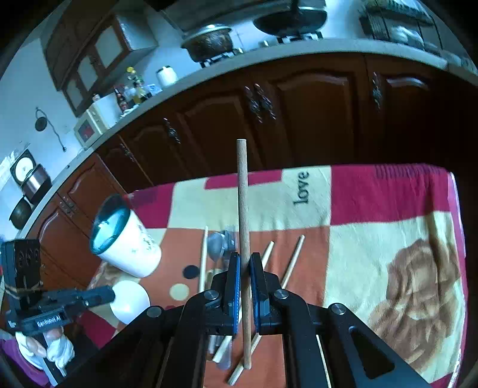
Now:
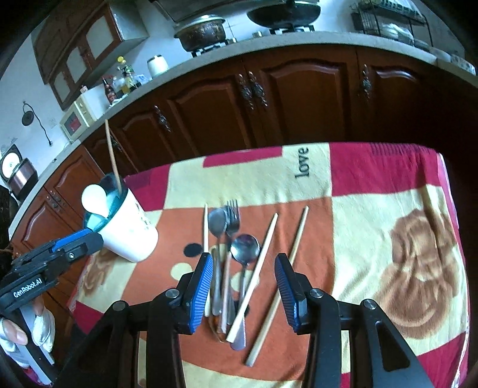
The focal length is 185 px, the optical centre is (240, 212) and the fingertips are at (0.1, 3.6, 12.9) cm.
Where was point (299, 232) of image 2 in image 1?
[292, 262]
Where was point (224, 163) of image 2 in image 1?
[224, 186]
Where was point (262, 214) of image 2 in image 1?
[258, 241]
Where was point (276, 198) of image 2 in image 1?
[273, 225]
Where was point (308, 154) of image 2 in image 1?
[308, 179]
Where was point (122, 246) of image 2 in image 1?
[128, 262]
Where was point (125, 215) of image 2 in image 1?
[128, 236]
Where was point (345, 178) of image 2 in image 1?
[345, 205]
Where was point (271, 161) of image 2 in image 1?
[270, 186]
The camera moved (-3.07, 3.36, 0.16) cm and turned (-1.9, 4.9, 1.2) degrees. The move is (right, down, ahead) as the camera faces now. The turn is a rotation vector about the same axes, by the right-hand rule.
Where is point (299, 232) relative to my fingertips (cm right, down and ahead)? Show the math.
Match in image 1: (292, 262)
Lens distortion: small
With the camera's turn undone = (292, 262) rotated by (1.9, -4.9, -1.2) degrees = (276, 254)
Shift in x = 276 - 299 = -23 px
Pixels from centre = 276 - 240 = 36 px
Depth = (focal length × move right - pixels from centre × move ahead) / shift = (185 × (-3.07) - 36 × 0.16) / (-23) = (-567.95 - 5.76) / (-23) = -573.71 / (-23) = 24.9 cm
Right of the camera ≈ 8.2 cm
Down from the camera ≈ 2.9 cm
From the fingertips = (right, down, depth) - fingertips = (8.2, 2.9, 24.9) - (0.1, 3.6, 12.9) = (8.1, -0.7, 12.0) cm
Between the fingers? no
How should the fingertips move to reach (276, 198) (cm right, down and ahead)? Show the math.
Match in image 1: (273, 225)
Lens distortion: small
With the camera's turn undone = (273, 225) rotated by (1.9, -4.9, -1.2) degrees = (257, 218)
Shift in y = 218 - 198 = 20 px
Pixels from centre = 218 - 212 = 6 px
Depth = (focal length × move down - pixels from centre × move ahead) / shift = (185 × 3.36 - 6 × 0.16) / 20 = (621.6 - 0.96) / 20 = 620.64 / 20 = 31.0 cm
Right of the camera = (x - centre x) × depth / focal length = (276 - 240) × 31.0 / 185 = 6.0 cm
Down from the camera = (y - centre y) × depth / focal length = (198 - 212) × 31.0 / 185 = -2.3 cm
From the fingertips = (right, down, depth) - fingertips = (6.0, -2.3, 31.0) - (0.1, 3.6, 12.9) = (5.9, -5.9, 18.1) cm
Between the fingers? no
